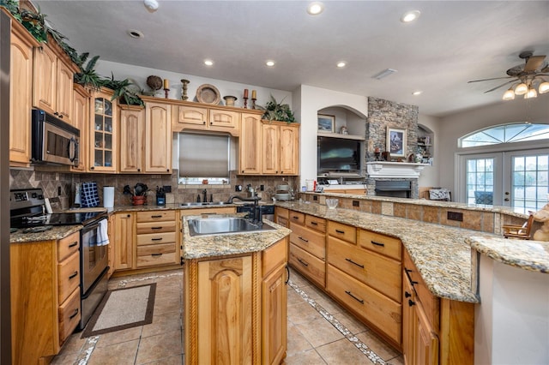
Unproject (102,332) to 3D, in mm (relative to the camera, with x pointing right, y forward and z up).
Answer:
(-1454, 1988, -1266)

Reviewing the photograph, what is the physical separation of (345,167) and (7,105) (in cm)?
486

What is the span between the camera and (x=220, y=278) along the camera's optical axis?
123 centimetres

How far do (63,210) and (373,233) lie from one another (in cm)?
349

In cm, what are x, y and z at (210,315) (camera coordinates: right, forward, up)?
(-33, 122, -69)

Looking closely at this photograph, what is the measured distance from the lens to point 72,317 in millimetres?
1830

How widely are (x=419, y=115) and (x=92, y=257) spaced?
298 inches

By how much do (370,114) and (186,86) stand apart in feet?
12.2

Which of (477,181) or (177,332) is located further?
(477,181)

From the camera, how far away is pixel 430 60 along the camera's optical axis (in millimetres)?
3461

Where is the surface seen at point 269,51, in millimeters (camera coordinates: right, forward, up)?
(-64, 3209, 1785)

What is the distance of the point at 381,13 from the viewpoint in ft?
8.03

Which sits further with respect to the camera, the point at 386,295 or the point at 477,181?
the point at 477,181

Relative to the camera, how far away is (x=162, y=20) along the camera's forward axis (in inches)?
101

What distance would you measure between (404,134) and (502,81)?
1.79 metres

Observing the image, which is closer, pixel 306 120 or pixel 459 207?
pixel 459 207

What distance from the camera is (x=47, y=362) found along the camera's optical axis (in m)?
1.63

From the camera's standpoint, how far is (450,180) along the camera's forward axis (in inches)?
255

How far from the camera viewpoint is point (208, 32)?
277 centimetres

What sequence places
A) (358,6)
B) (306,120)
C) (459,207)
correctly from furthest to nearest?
(306,120) → (358,6) → (459,207)

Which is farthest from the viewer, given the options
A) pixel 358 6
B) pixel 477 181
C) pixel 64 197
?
pixel 477 181

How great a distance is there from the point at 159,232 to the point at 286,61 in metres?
3.05

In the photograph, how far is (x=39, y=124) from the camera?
1.80 m
